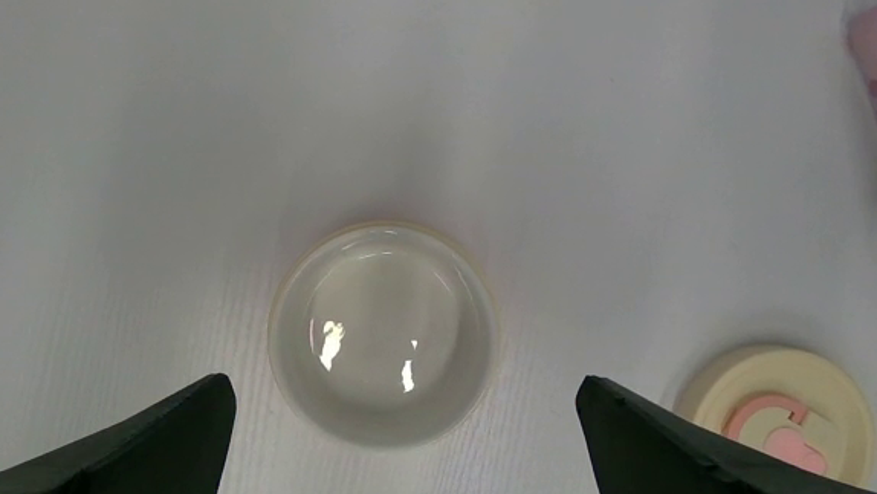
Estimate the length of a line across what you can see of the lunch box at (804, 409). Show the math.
True size ≈ 10.9 cm
Endpoints: (705, 368), (874, 438)
Size in pixels = √((874 - 705)² + (438 - 368)²) = 183 px
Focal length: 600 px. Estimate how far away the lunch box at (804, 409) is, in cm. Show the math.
Depth = focal length × true size / size in pixels = 600 × 10.9 / 183 = 35.7 cm
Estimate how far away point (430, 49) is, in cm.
33.2
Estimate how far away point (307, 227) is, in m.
0.331
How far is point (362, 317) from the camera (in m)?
0.331
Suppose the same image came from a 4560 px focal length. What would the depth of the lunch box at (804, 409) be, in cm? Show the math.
Depth = focal length × true size / size in pixels = 4560 × 10.9 / 183 = 271.6 cm
